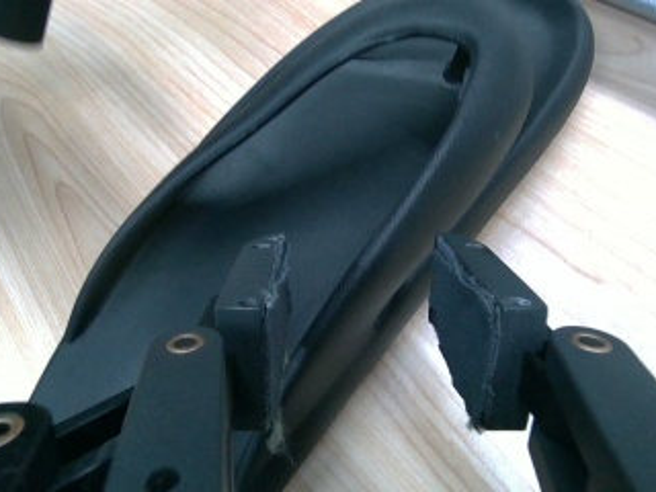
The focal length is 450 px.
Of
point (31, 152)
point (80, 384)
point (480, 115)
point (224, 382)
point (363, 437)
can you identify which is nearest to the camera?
point (224, 382)

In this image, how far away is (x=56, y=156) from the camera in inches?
9.16

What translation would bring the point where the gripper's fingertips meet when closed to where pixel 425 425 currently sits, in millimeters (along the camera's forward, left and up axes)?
(31, -23, -51)

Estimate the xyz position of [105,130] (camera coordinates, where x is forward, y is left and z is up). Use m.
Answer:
(0.232, 0.117, 0.061)

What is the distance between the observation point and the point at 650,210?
0.15 metres

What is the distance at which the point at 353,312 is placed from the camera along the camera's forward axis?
0.306 ft

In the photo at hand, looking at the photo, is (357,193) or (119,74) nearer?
(357,193)

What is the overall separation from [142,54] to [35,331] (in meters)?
0.16

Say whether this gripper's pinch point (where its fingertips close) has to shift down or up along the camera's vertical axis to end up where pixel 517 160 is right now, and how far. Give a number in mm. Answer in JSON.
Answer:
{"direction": "up", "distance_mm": 37}

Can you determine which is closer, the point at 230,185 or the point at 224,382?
the point at 224,382

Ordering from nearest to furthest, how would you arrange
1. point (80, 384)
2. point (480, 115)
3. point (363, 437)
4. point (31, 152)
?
1. point (480, 115)
2. point (363, 437)
3. point (80, 384)
4. point (31, 152)

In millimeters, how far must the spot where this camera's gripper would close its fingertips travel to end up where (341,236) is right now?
57

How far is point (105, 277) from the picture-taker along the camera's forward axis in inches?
7.13

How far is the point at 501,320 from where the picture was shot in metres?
0.07

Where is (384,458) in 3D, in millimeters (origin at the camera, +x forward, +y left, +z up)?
(142, -18, -68)

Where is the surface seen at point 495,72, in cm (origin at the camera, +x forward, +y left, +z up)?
(10.3, -3.8, 4.0)

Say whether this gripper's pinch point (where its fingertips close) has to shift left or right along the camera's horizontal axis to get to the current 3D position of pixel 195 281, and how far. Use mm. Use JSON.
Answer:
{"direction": "left", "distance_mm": 60}

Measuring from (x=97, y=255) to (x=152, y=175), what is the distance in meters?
0.04

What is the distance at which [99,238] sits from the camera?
20.3cm

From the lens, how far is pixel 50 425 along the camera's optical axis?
5.7 cm

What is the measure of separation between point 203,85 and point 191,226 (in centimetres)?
9.1

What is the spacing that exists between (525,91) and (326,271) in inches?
3.44

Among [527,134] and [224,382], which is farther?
[527,134]

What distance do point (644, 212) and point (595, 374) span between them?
12.3cm

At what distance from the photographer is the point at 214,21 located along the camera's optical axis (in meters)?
0.25

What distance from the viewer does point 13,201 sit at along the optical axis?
22.6 cm

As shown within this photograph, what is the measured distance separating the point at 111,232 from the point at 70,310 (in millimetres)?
38
